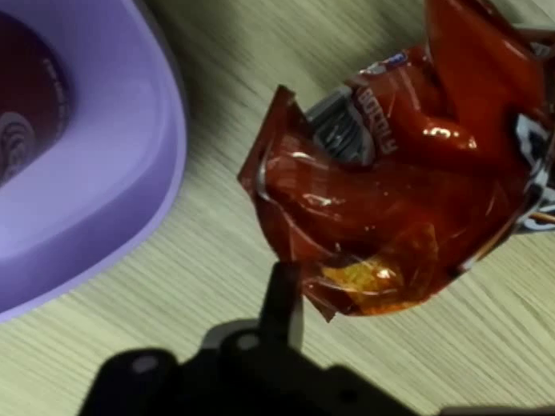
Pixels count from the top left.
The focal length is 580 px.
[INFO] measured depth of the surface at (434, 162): 0.172 metres
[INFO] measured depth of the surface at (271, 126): 0.165 metres
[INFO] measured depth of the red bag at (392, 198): 0.167 metres
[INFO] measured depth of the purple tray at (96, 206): 0.250 metres
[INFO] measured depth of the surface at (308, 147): 0.163 metres
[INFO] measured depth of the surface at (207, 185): 0.240 metres
